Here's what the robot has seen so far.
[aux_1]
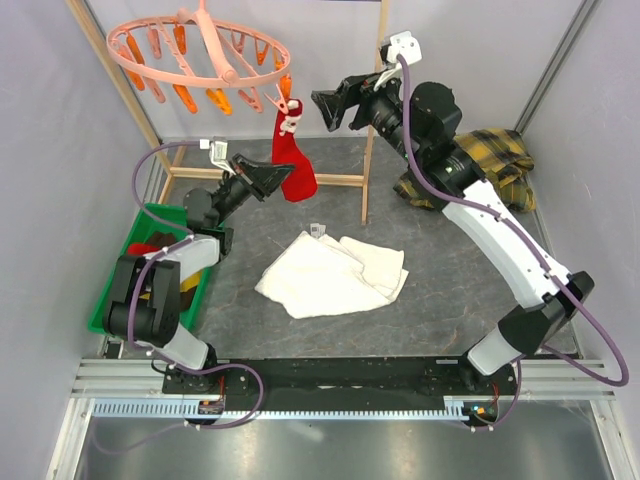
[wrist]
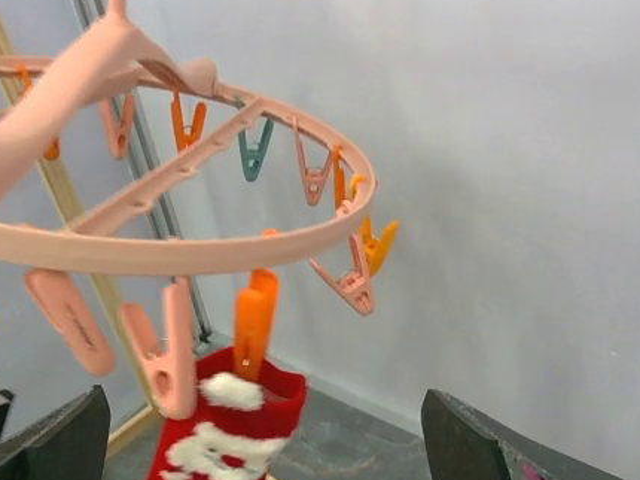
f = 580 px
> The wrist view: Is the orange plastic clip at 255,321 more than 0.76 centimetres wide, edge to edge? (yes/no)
Yes
